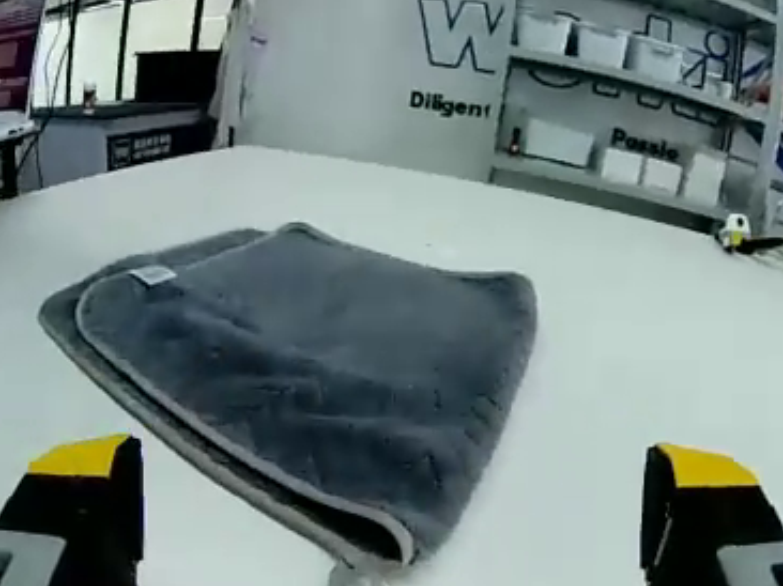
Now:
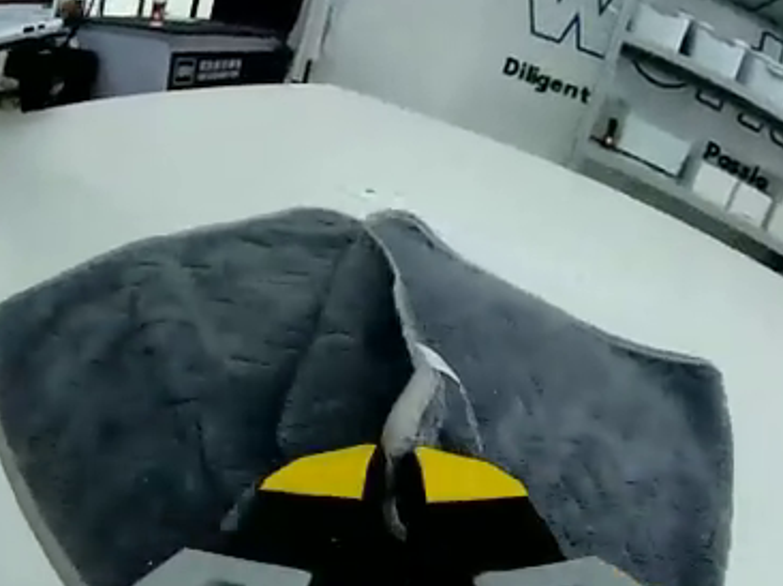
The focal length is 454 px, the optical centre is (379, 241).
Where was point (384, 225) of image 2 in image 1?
[284, 232]
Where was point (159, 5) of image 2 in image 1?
[89, 92]
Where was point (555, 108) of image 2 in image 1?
[463, 129]
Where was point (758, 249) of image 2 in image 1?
[682, 215]
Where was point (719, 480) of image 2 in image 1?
[520, 340]
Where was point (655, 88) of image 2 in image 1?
[553, 91]
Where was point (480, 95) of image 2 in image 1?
[393, 131]
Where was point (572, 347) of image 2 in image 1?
[413, 281]
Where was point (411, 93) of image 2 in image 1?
[330, 140]
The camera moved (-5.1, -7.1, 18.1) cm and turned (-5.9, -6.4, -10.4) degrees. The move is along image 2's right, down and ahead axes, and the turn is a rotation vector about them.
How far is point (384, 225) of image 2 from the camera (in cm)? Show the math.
Same point in image 1: (284, 232)
Lens distortion: small
With the camera's turn undone = (284, 232) rotated by (5.9, 6.4, 10.4) degrees = (342, 173)
Disparity in y = 173 - 225 = -52 px
Pixels from centre = 173 - 241 = -68 px
Depth = (focal length * move down - pixels from centre * move ahead) / disparity = (454 * (-7.1) - (-68) * 18.1) / (-52) = (-3223.4 - (-1230.8)) / (-52) = -1992.6 / (-52) = 38.3 cm
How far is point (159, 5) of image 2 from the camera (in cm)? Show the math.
Same point in image 1: (89, 92)
Lens distortion: too large to triangulate
Depth by eye: about 192.4 cm
